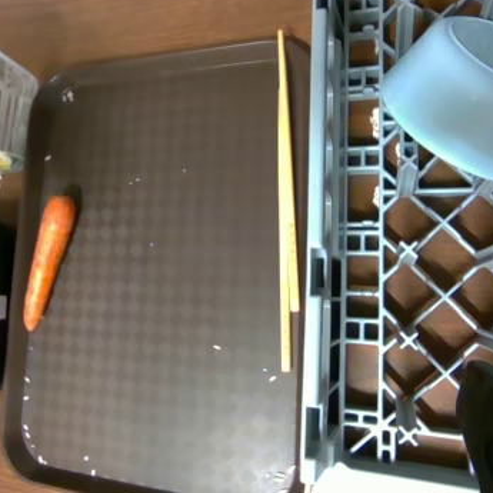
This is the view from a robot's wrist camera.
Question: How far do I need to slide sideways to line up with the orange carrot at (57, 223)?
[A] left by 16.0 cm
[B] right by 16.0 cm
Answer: [A] left by 16.0 cm

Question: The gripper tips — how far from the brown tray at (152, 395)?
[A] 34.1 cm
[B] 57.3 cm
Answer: [A] 34.1 cm

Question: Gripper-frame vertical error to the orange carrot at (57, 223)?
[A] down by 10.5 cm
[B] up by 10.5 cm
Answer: [A] down by 10.5 cm

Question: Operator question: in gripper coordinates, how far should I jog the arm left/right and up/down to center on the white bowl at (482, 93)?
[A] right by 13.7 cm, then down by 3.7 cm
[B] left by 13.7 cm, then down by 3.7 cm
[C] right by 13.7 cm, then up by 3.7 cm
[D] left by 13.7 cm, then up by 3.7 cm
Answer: [C] right by 13.7 cm, then up by 3.7 cm

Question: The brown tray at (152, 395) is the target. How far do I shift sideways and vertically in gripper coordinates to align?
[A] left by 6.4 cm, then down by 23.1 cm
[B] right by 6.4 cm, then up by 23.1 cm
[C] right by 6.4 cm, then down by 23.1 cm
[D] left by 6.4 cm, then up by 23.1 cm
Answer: [A] left by 6.4 cm, then down by 23.1 cm

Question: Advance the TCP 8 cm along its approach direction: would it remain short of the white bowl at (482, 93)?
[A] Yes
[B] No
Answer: [A] Yes

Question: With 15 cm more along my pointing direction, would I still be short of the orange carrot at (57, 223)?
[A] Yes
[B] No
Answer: [A] Yes

